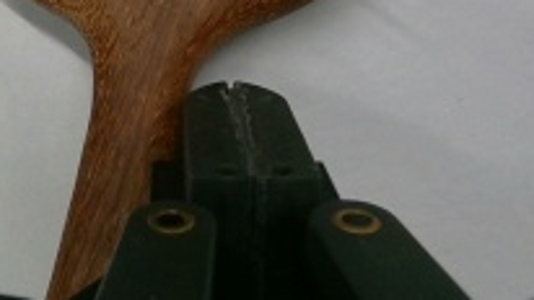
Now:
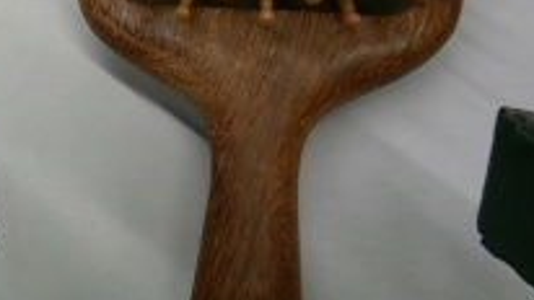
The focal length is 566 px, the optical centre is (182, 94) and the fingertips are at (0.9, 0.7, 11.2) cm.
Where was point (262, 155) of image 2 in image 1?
[142, 83]
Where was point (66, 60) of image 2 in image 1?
out of view
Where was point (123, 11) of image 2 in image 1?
out of view
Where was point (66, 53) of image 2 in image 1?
out of view
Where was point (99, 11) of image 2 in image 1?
out of view
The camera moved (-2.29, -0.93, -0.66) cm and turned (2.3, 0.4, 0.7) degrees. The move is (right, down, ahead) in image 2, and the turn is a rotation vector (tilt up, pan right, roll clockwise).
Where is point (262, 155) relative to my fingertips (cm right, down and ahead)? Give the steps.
Same point in image 1: (142, 83)
Lens distortion: small
Without the rotation = (142, 83) rotated by (-2.3, -0.4, -0.7) degrees = (138, 106)
Shift in x = 138 - 262 = -124 px
Pixels from centre = 138 - 182 = -44 px
Depth = (focal length * move right - pixels from centre * move ahead) / shift = (566 * (-2.29) - (-44) * (-0.66)) / (-124) = (-1296.14 - 29.04) / (-124) = -1325.18 / (-124) = 10.7 cm
Right of the camera = (x - centre x) * depth / focal length = (262 - 182) * 10.7 / 566 = 1.5 cm
Down from the camera = (y - centre y) * depth / focal length = (155 - 94) * 10.7 / 566 = 1.2 cm
From the fingertips = (right, down, depth) - fingertips = (1.5, 1.2, 10.7) - (0.9, 0.7, 11.2) = (0.6, 0.5, -0.5) cm
Would the fingertips close on that exact spot? yes
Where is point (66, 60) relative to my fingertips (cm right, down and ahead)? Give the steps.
Same point in image 1: out of view, so can't triangulate
Estimated depth ≈ 13.3 cm
Right of the camera = (x - centre x) * depth / focal length = (66 - 182) * 13.3 / 566 = -2.7 cm
Down from the camera = (y - centre y) * depth / focal length = (60 - 94) * 13.3 / 566 = -0.8 cm
From the fingertips = (right, down, depth) - fingertips = (-2.7, -0.8, 13.3) - (0.9, 0.7, 11.2) = (-3.6, -1.5, 2.1) cm
Would the fingertips close on that exact spot? no
